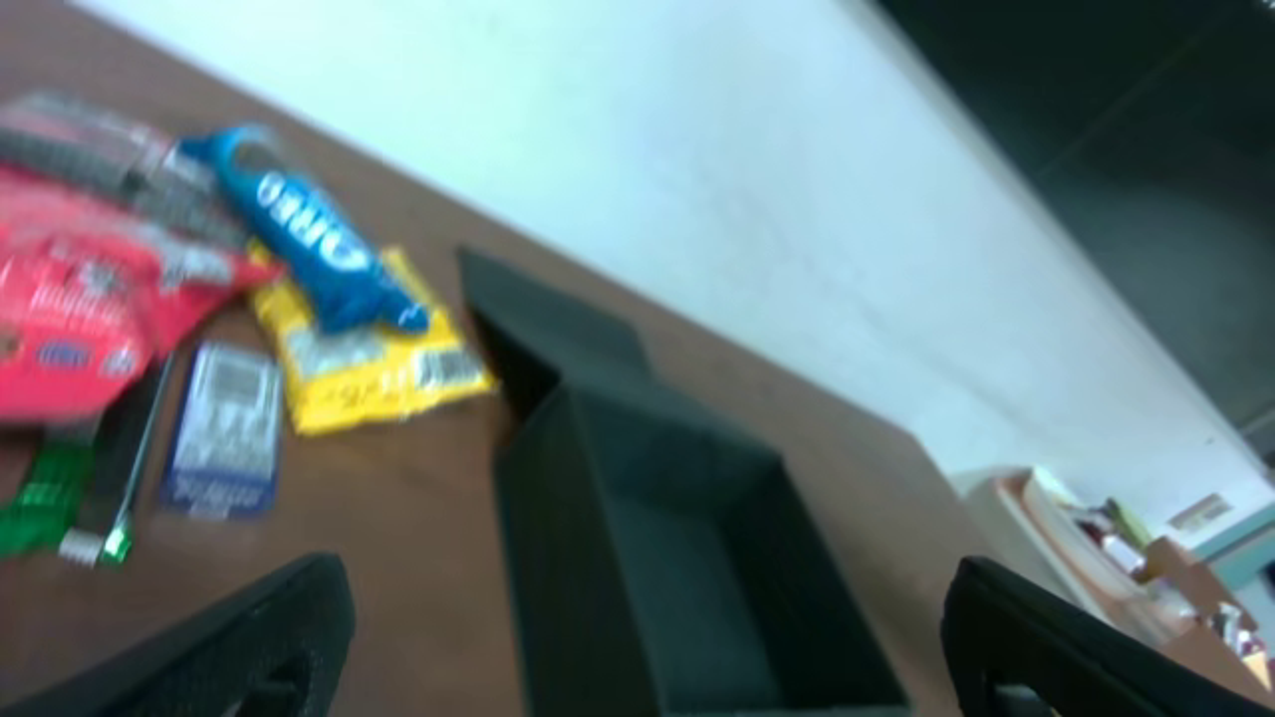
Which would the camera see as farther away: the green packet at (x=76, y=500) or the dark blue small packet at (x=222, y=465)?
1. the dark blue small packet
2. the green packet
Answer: 1. the dark blue small packet
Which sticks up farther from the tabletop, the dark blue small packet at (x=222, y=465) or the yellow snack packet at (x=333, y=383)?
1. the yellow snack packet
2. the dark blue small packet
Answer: 1. the yellow snack packet
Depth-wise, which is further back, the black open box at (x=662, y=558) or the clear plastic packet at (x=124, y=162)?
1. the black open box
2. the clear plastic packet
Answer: 1. the black open box
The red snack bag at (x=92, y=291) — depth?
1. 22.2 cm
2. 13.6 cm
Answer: 1. 22.2 cm
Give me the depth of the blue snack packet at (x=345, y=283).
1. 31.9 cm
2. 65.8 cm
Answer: 1. 31.9 cm
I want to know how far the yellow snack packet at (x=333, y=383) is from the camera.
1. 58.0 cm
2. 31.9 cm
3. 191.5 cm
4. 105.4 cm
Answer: 2. 31.9 cm
